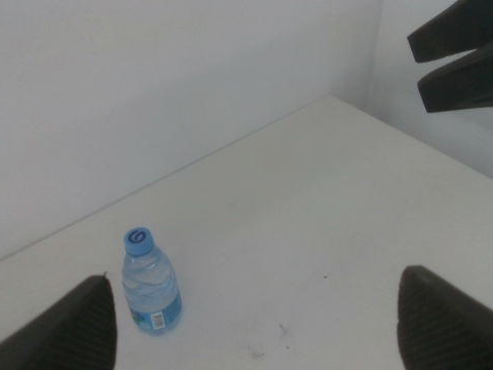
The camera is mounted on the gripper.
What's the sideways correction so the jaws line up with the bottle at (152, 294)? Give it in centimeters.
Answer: Left 10.7 centimeters.
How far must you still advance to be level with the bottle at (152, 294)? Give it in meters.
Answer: 0.360 meters.
